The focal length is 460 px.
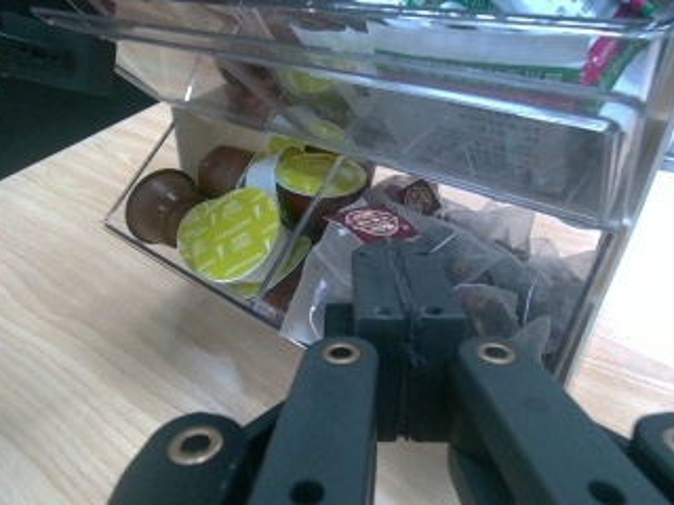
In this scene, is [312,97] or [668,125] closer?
[668,125]

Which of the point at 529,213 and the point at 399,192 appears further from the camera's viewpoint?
the point at 399,192

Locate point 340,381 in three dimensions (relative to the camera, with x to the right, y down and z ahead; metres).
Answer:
(0.001, 0.018, 0.065)

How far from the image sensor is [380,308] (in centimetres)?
8.4

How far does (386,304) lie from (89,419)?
0.257 metres

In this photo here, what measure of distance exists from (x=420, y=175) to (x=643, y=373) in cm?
17.8

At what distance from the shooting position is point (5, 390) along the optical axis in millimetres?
294

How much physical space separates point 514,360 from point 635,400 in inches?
8.79

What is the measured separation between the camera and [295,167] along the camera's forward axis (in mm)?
269

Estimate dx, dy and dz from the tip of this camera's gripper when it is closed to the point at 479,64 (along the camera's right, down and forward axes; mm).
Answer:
(27, -59, 14)

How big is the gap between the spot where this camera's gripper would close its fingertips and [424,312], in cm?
3.1

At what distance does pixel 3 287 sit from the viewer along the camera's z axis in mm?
372

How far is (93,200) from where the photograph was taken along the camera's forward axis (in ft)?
1.493

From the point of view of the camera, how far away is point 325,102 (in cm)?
18.8

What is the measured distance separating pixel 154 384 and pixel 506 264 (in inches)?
8.56

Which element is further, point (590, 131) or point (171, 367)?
point (171, 367)

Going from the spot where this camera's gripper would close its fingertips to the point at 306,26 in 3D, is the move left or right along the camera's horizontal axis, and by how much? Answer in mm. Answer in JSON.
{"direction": "left", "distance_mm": 22}

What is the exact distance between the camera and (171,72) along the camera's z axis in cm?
24.4

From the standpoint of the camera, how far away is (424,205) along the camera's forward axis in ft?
0.820

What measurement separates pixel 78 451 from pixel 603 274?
27.7 cm

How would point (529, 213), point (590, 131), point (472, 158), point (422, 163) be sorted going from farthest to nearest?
point (529, 213) → point (422, 163) → point (472, 158) → point (590, 131)

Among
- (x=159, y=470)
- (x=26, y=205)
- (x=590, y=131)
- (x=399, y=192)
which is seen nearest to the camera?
(x=159, y=470)

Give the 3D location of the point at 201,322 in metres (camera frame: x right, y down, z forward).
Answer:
(-0.093, 0.048, 0.317)

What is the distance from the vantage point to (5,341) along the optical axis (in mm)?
327

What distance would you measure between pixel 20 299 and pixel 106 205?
0.124 meters

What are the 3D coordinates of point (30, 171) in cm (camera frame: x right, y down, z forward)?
(-34.4, -9.1, 52.1)

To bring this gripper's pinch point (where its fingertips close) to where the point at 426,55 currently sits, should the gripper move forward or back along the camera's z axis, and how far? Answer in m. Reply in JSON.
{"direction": "forward", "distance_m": 0.021}
